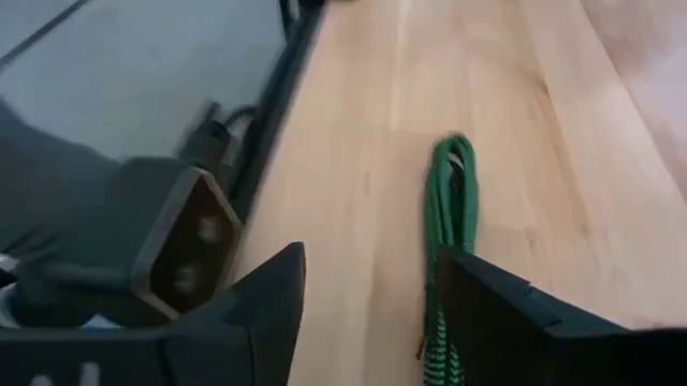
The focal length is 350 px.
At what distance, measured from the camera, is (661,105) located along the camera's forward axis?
21.3cm

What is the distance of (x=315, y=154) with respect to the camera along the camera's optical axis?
0.199 metres

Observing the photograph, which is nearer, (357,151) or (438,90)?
(357,151)

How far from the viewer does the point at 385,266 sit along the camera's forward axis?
0.156 m

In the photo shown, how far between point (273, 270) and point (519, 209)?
0.137 metres

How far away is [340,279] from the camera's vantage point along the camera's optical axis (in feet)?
0.502

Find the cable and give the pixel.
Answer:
(451, 214)

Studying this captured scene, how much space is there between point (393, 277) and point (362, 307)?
19mm

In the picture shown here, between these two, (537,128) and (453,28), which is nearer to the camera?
(537,128)

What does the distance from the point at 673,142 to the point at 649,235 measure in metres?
0.074

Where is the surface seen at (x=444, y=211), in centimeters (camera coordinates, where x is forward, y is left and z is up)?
(16.4, -4.9, -0.8)

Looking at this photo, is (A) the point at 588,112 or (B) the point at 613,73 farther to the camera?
(B) the point at 613,73

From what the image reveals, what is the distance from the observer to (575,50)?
0.252 meters

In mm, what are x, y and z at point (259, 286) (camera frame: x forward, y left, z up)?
(75, 17, -20)

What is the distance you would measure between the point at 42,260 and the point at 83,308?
20 mm

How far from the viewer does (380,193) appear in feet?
0.591

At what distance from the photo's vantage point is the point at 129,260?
0.105 meters

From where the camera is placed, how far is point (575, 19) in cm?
27.7
